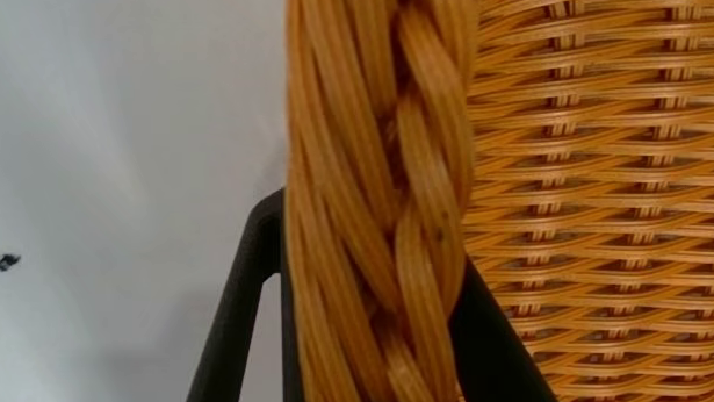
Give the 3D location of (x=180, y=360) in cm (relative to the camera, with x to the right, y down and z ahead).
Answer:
(-3.9, 3.5, 15.8)

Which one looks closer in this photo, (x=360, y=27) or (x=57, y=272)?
(x=360, y=27)

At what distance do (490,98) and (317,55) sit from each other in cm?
6.9

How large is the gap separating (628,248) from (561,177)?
0.022 meters

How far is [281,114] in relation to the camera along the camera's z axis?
146mm

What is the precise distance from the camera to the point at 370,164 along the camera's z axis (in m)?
0.072

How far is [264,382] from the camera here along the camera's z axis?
0.166 meters

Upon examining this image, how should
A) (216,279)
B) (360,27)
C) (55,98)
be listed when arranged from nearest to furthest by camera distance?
(360,27), (55,98), (216,279)

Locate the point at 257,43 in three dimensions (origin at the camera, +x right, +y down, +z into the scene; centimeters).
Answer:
(-1.9, -2.9, 14.0)

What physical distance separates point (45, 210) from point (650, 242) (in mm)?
117

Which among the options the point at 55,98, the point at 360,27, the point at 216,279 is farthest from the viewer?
the point at 216,279

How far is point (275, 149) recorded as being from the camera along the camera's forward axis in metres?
0.148

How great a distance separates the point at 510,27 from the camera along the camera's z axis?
131mm

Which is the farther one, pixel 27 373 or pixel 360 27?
pixel 27 373

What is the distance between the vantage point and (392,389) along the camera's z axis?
0.244 feet

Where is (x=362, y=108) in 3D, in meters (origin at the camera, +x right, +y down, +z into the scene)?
(0.000, -0.009, 0.071)

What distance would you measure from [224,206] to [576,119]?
6.8cm

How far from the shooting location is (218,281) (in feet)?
0.507

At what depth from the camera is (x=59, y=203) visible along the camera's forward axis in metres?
0.139

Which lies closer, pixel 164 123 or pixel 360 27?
pixel 360 27

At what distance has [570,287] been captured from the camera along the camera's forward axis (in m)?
0.151

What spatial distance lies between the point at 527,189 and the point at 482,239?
12mm

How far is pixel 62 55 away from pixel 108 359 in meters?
0.064
